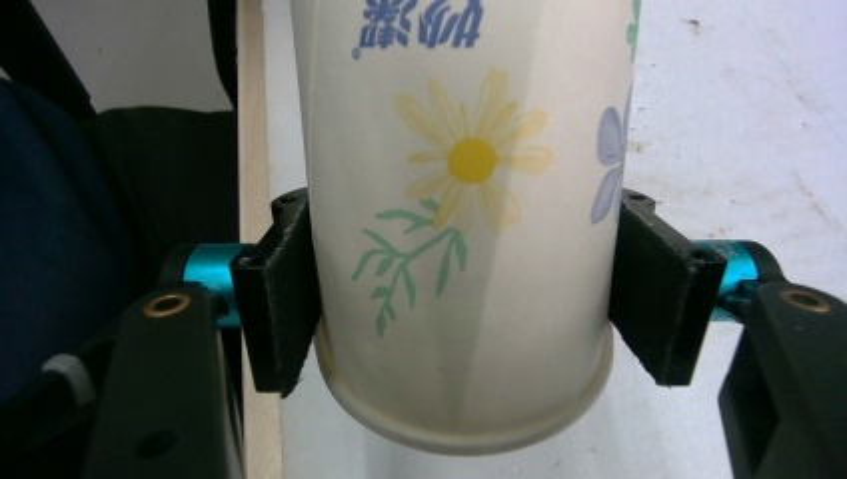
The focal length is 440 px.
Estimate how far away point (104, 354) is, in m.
0.066
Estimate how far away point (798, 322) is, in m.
0.060
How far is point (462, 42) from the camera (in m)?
0.062
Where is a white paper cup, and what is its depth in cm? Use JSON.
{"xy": [462, 92], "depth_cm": 6.4}
